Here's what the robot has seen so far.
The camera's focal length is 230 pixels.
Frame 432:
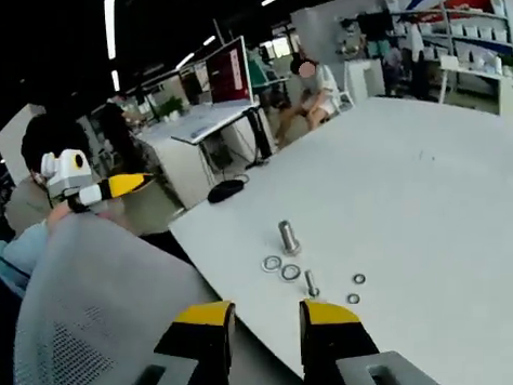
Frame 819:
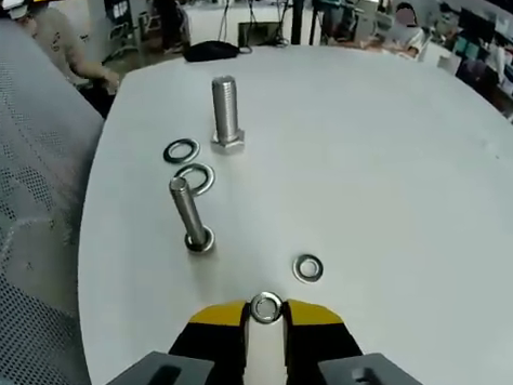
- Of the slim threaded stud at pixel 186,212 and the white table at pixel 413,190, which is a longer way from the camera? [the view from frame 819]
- The white table, it's more distant.
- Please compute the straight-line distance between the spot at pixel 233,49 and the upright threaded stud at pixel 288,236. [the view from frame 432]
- Approximately 688 mm.
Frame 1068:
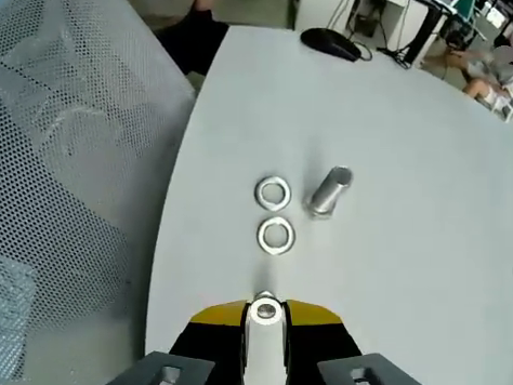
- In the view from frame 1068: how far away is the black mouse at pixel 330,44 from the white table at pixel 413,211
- About 298 mm.
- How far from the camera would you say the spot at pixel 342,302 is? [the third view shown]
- Around 185 mm.
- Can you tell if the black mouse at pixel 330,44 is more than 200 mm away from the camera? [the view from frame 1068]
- yes
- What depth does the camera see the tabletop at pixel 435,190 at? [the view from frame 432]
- Somewhere near 389 mm.
